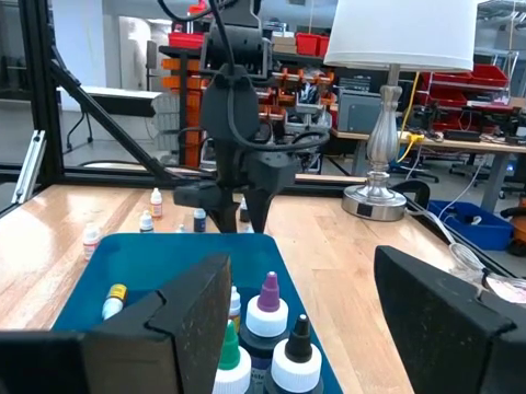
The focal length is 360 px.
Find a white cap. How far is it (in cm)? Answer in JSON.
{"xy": [296, 375], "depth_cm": 18.9}
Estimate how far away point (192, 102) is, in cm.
273.2
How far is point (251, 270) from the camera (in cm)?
42.7
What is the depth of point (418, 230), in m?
0.647
